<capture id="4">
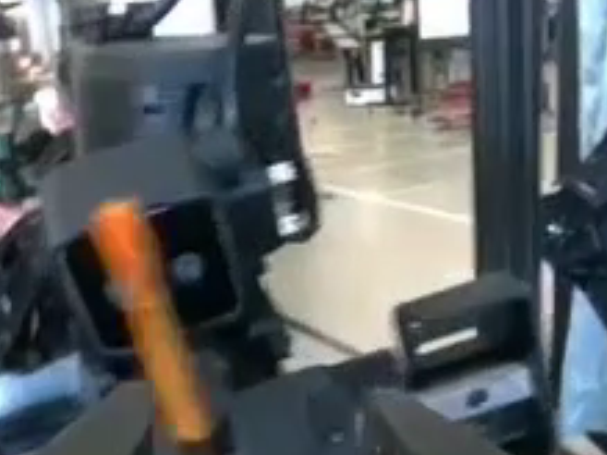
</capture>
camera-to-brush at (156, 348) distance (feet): 0.7
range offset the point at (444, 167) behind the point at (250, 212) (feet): 19.5
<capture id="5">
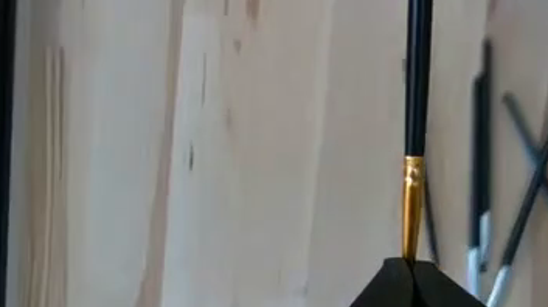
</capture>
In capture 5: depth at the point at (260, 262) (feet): 1.0
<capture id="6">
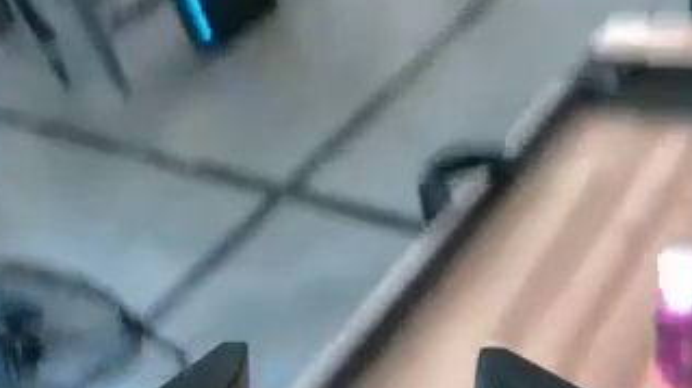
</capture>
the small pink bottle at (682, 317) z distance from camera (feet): 1.4
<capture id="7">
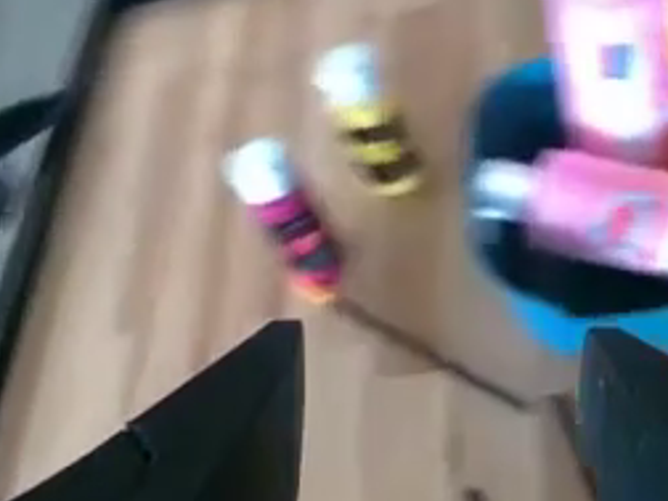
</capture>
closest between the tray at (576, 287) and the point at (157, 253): tray at (576, 287)
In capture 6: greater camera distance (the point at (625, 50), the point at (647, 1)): point at (647, 1)
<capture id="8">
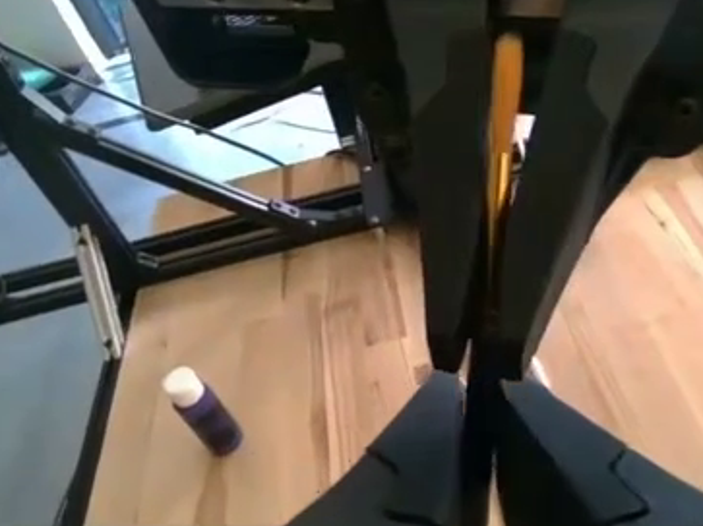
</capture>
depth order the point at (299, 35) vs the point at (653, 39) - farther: point at (299, 35)
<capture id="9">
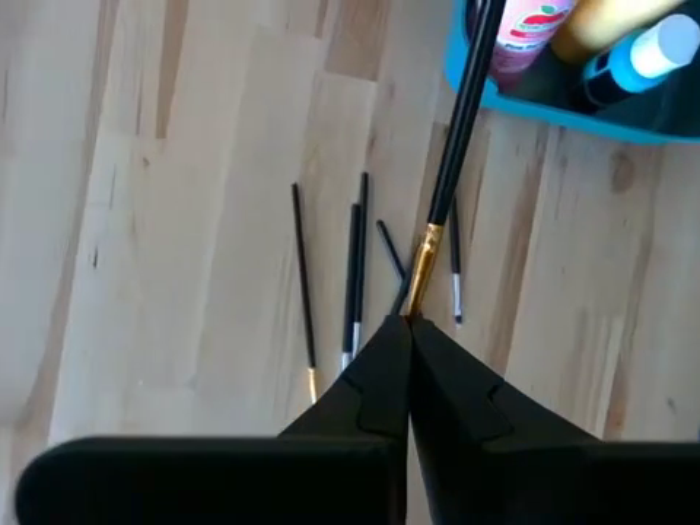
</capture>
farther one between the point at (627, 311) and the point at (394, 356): point at (627, 311)
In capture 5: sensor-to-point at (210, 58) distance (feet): 1.0
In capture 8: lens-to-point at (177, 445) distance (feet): 2.0
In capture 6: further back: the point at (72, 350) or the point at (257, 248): point at (257, 248)
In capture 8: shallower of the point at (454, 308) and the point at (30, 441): point at (454, 308)
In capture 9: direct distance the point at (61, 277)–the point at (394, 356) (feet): 1.0
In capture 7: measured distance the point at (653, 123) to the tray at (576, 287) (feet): 0.3
